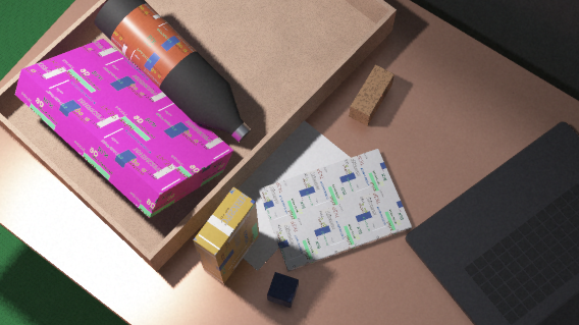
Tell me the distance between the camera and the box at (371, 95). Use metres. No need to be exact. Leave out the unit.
1.5
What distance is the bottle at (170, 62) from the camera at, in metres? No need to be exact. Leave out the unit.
1.4
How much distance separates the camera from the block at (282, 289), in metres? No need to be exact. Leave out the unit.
1.4
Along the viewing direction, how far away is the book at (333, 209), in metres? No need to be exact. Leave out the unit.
1.5
